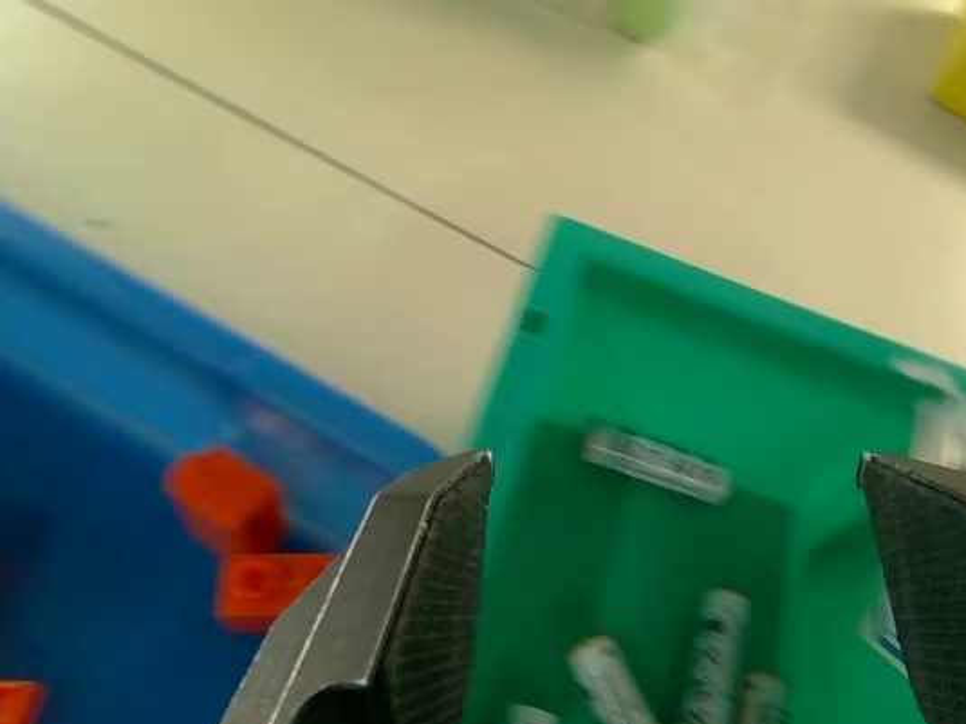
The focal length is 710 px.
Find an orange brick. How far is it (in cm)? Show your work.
Position in the image: (226, 497)
Opposite edges: (172, 466), (281, 538)
Span in pixels = √((281 - 172)² + (538 - 466)²) = 131 px
Physical span ≈ 3.1 cm
Depth = focal length · physical span / span in pixels = 710 · 3.1 / 131 = 16.8 cm
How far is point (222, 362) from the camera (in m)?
0.172
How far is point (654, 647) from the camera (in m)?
0.205
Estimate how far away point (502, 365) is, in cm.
16.8
